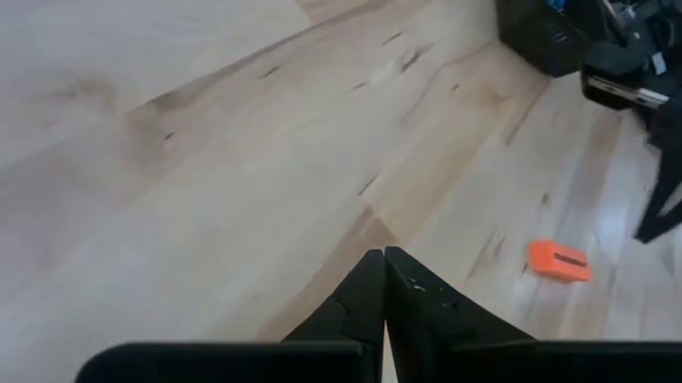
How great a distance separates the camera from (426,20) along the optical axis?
0.976 ft

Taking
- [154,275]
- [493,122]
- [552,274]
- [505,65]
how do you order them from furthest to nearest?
[505,65]
[493,122]
[552,274]
[154,275]

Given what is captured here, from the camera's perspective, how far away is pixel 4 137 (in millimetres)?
132

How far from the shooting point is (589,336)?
0.892ft

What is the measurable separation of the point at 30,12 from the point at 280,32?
109 mm

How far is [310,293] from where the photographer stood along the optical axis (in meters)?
0.170

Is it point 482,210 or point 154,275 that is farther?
point 482,210

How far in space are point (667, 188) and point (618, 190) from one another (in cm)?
20.0

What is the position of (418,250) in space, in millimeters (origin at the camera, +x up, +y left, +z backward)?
(-34, -44, -213)

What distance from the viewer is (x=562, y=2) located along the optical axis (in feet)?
1.229

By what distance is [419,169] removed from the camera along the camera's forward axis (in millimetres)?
236

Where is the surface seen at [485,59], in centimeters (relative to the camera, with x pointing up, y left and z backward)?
(11.6, -12.7, -32.6)

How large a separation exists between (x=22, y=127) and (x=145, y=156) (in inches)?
1.55

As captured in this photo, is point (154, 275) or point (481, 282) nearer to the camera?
point (154, 275)

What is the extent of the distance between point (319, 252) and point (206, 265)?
0.052 meters

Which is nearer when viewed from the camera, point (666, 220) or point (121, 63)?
point (121, 63)

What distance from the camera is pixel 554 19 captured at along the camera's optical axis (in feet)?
1.037

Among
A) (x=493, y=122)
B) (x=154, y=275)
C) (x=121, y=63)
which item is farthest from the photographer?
(x=493, y=122)

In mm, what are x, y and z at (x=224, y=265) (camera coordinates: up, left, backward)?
(-31, 48, -155)

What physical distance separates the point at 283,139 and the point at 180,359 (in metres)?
0.161

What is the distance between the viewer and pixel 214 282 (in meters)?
0.151

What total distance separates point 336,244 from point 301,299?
32 millimetres

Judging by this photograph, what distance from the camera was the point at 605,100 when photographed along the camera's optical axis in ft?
0.884
